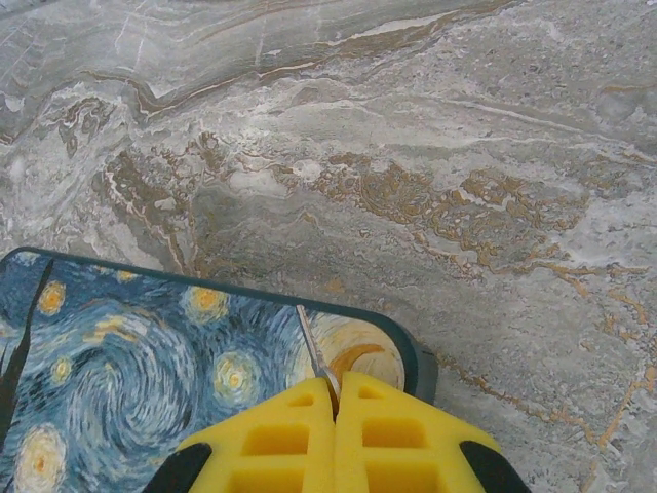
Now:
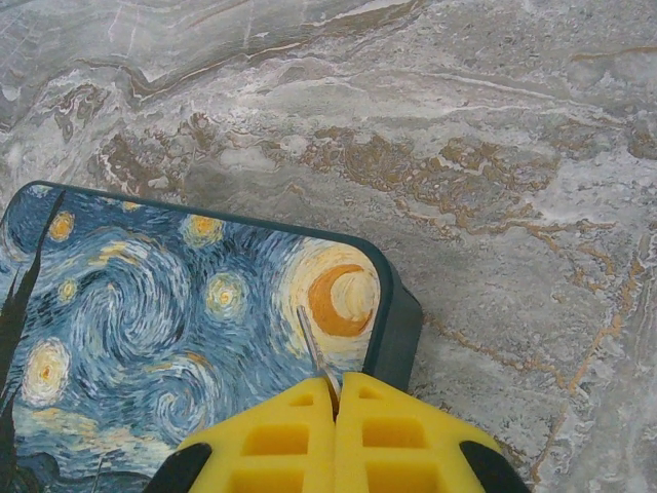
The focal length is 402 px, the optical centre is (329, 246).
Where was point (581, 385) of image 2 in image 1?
[612, 442]
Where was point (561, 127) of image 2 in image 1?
[589, 164]
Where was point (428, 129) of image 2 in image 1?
[449, 160]
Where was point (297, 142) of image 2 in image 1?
[310, 167]
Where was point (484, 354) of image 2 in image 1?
[507, 403]
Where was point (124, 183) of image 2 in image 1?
[130, 203]
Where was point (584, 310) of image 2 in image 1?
[615, 361]
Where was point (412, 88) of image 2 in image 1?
[431, 116]
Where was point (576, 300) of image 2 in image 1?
[606, 349]
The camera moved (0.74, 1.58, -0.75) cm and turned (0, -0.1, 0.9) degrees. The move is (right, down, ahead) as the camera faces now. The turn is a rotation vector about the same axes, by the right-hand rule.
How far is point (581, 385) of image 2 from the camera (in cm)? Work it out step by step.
Same point in image 1: (612, 442)
Lens distortion: small
Without the rotation = (612, 442) rotated by (0, 0.1, -0.9) degrees = (616, 438)
Parallax in y = 438 - 385 = 53 px
Pixels from centre = 438 - 246 = 192 px
Depth = (focal length × move down - pixels from centre × move ahead) / parallax = (402 × 1.58 - 192 × (-0.75)) / 53 = (635.16 - (-144)) / 53 = 779.16 / 53 = 14.7 cm
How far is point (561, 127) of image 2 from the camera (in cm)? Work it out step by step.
Same point in image 1: (589, 164)
Lens distortion: small
Without the rotation = (589, 164) rotated by (0, 0.1, -0.9) degrees = (589, 160)
Parallax in y = 160 - 127 = 33 px
Pixels from centre = 160 - 246 = -86 px
Depth = (focal length × move down - pixels from centre × move ahead) / parallax = (402 × 1.58 - (-86) × (-0.75)) / 33 = (635.16 - 64.5) / 33 = 570.66 / 33 = 17.3 cm
